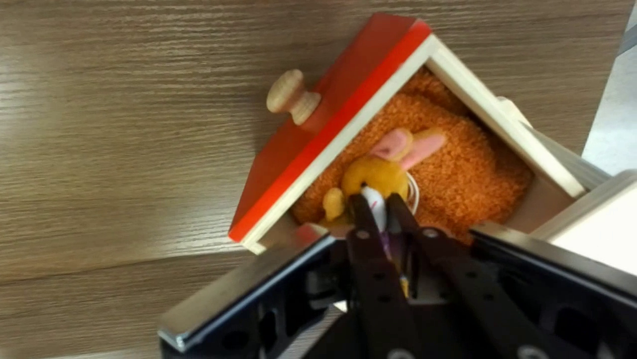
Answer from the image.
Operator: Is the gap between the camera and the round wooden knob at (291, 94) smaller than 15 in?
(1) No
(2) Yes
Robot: 2
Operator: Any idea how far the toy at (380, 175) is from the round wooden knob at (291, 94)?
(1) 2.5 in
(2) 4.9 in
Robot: 1
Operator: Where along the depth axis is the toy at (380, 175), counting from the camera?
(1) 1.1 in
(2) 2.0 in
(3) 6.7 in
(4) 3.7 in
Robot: 3
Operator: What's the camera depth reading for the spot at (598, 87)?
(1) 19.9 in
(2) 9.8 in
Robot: 2
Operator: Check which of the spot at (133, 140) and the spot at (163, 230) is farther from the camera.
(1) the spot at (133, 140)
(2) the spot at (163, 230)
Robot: 2
